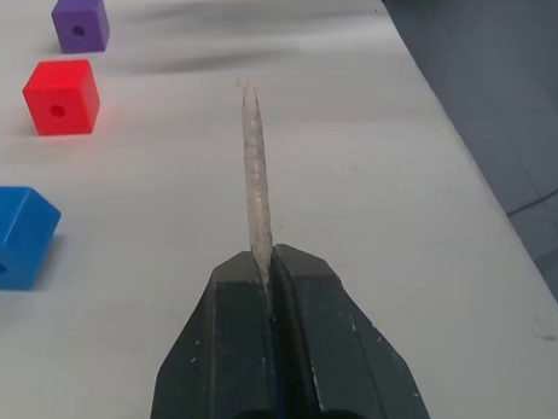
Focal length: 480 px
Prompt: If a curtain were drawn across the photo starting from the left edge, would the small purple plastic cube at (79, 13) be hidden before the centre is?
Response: yes

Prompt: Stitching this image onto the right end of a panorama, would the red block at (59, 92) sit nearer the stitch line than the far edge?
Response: yes

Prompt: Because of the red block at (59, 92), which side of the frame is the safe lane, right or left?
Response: right

